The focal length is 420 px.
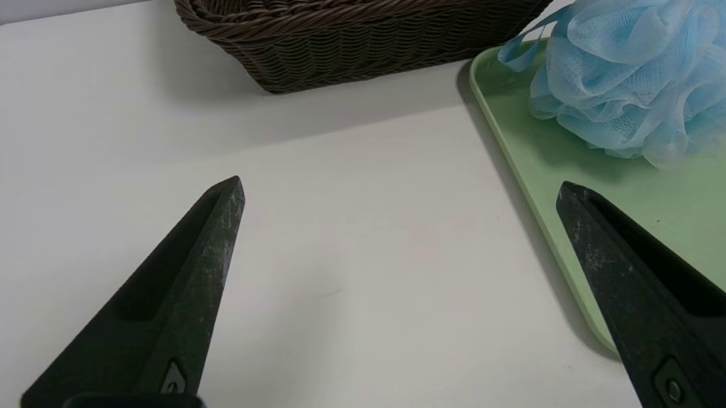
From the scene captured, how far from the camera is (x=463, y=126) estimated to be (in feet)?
1.12

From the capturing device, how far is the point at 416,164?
12.75 inches

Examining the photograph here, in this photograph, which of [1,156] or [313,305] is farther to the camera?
[1,156]

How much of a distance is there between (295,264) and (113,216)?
14.2cm

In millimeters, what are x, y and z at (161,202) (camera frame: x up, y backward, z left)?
(1, -313, 149)

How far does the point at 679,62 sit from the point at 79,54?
473mm

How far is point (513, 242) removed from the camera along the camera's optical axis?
291 mm

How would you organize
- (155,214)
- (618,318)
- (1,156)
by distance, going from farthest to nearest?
1. (1,156)
2. (155,214)
3. (618,318)

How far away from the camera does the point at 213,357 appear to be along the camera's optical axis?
25.9 centimetres

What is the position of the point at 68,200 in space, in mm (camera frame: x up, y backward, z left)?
(3, -316, 221)

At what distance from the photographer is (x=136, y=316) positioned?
7.5 cm

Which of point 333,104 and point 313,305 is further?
point 333,104

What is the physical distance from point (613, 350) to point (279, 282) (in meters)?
0.21

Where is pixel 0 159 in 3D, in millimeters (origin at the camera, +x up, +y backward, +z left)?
(35, -336, 288)

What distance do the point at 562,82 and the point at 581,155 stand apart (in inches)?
2.74

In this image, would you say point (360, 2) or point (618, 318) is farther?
point (360, 2)

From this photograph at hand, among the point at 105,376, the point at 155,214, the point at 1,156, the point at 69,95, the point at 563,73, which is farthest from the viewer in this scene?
the point at 69,95

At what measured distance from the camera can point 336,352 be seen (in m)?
0.26

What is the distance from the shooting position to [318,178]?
12.58 inches

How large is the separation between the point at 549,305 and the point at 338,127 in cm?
20.2

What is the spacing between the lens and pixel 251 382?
0.25 m

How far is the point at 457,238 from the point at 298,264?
111 mm

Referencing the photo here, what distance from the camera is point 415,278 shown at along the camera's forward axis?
28.0cm
